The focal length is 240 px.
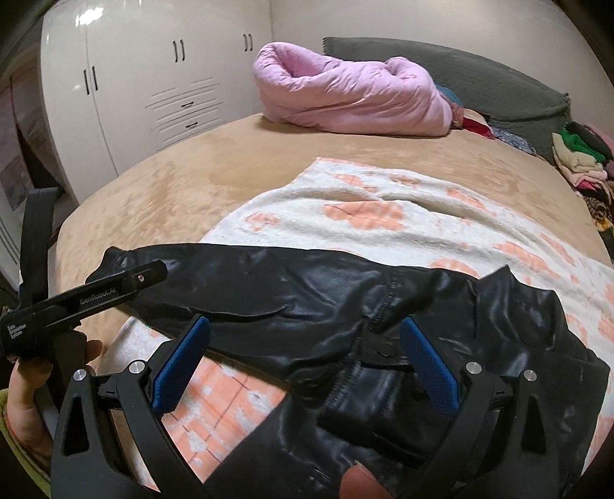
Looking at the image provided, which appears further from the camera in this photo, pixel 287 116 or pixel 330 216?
pixel 287 116

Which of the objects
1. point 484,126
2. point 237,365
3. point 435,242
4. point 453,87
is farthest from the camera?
point 453,87

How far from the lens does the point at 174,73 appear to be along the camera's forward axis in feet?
4.262

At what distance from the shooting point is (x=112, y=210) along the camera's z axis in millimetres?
508

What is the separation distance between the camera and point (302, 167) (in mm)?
566

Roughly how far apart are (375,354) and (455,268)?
0.207 m

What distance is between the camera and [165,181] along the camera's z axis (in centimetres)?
58.9

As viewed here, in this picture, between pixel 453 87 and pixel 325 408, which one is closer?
pixel 325 408

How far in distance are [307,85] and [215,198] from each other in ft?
1.797

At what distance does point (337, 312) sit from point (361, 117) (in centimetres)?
77.1

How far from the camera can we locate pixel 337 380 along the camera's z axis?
0.593ft

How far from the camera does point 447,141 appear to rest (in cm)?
80.7

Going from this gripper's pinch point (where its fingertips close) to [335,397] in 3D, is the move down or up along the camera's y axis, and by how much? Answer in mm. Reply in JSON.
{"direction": "down", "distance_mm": 78}

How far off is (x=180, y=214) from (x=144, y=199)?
0.678 ft

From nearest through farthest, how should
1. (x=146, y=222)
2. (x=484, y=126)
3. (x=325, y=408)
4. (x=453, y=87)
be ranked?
(x=325, y=408) < (x=146, y=222) < (x=484, y=126) < (x=453, y=87)

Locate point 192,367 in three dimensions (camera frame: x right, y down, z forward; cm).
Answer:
(-5.0, 5.1, 8.6)

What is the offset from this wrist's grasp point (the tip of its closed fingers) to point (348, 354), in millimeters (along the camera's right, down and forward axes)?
(37, 55, 64)

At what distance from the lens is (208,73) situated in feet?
5.093

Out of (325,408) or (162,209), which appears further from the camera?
(162,209)

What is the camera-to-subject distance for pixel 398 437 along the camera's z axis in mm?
127

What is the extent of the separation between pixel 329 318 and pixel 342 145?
0.620 metres

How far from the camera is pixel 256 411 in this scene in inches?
6.96

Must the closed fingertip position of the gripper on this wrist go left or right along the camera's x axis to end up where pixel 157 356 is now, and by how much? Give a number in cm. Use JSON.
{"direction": "left", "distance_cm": 5.9}

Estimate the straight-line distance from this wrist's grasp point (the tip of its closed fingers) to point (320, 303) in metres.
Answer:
0.117

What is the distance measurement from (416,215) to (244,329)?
1.090 feet

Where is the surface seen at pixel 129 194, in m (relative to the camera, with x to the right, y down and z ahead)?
(-0.546, -0.177, 0.563)

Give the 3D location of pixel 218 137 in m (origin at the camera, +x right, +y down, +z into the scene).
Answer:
(-0.384, -0.505, 0.898)
